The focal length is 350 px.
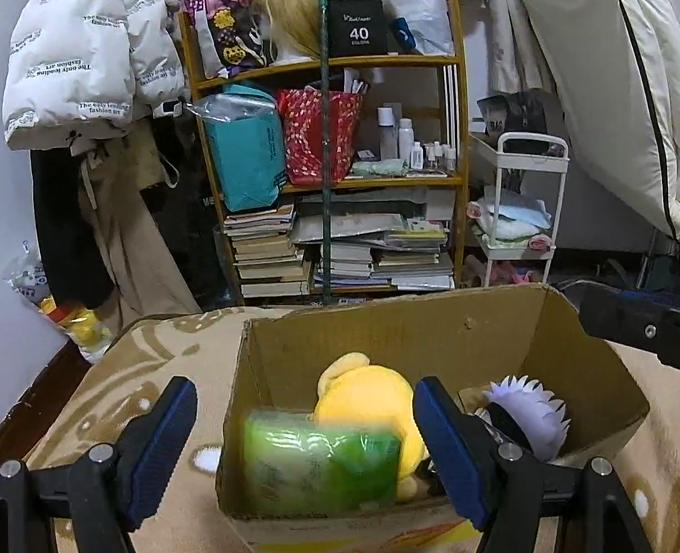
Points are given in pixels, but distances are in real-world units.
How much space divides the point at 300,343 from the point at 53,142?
0.678 m

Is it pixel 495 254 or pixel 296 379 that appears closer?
pixel 296 379

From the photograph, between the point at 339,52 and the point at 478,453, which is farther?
the point at 339,52

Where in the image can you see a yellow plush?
(367, 389)

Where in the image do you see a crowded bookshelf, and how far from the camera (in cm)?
[393,182], 87.6 cm

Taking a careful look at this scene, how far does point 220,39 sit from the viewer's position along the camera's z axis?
26.41 inches

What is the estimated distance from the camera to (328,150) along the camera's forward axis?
2.529 ft

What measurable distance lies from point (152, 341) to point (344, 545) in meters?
0.377

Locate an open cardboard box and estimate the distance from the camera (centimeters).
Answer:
(394, 311), 24.6 centimeters

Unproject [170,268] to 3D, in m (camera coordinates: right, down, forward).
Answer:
(-0.479, -0.025, 0.903)

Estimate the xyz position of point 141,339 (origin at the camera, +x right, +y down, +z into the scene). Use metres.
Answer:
(-0.273, 0.086, 0.419)

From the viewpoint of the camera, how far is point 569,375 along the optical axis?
0.221 meters

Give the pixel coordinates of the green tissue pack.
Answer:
(321,465)

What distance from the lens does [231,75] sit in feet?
2.417

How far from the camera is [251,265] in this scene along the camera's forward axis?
99.1 centimetres

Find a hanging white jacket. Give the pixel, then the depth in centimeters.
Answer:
(85, 51), 41.9 centimeters

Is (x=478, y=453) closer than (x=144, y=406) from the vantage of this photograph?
Yes

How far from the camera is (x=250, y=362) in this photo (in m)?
0.219

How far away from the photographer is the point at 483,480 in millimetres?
65

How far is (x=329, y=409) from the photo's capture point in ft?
0.741

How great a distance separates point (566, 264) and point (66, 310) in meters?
1.770

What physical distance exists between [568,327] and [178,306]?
0.990 m
